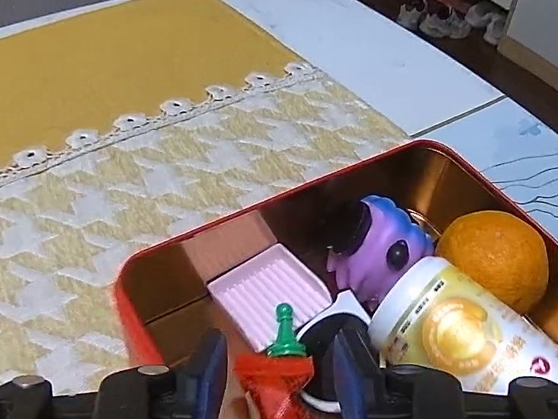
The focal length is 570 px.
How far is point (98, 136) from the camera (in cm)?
35.9
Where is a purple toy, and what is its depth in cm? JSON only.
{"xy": [376, 240], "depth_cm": 24.9}
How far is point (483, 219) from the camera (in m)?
0.24
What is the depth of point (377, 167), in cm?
28.2
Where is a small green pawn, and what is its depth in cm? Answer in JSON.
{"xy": [283, 346], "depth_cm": 23.8}
